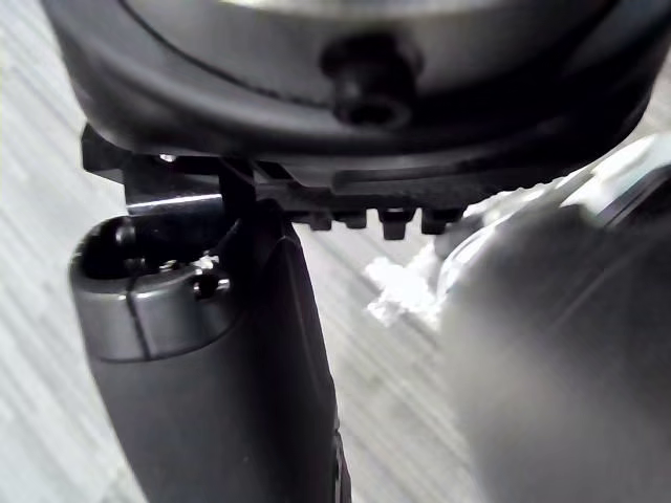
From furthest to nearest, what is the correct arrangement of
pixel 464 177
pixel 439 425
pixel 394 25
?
pixel 439 425 > pixel 464 177 > pixel 394 25

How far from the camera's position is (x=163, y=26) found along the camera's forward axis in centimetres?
4.3

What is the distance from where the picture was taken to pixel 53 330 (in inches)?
32.56

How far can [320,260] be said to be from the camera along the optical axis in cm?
63.0

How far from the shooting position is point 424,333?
602 millimetres

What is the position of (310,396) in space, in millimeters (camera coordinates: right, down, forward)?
(-7, 31, 71)

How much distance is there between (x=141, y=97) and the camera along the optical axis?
0.049 meters

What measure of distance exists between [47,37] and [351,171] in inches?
43.69

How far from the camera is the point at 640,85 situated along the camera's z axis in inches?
2.10

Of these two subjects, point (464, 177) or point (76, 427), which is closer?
point (464, 177)

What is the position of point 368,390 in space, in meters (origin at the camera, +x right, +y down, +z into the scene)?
(0.053, 0.268, 0.640)

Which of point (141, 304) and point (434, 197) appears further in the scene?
point (434, 197)

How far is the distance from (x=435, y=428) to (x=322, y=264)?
0.385 metres

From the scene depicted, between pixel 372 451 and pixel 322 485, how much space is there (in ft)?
2.200

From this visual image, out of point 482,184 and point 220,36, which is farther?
point 482,184

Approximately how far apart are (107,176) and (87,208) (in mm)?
913

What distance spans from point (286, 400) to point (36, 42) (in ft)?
3.764

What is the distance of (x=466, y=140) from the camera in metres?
0.054

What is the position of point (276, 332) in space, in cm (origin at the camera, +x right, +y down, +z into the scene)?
(-1.2, 1.4, 6.0)

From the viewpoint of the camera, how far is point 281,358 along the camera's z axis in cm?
6.1

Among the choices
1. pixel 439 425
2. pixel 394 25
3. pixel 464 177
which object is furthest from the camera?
pixel 439 425

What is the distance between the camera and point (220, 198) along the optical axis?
0.058 m

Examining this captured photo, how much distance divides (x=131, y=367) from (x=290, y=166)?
0.140 feet
